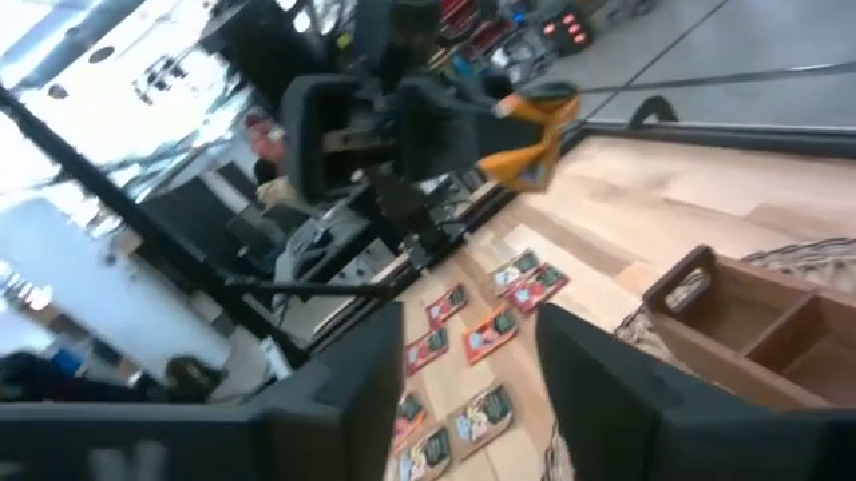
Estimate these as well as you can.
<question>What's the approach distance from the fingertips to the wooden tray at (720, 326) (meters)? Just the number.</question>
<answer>0.211</answer>
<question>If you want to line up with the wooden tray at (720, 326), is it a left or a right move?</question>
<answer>right</answer>
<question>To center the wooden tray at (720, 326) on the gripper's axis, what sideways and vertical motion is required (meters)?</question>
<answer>right: 0.227, then down: 0.133</answer>
